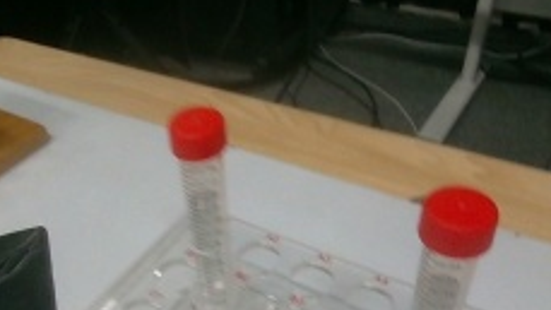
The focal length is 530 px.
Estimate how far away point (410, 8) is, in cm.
204.5
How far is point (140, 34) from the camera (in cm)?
159.0
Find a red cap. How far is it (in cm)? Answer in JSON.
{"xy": [458, 210], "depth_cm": 14.5}
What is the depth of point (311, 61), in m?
1.806
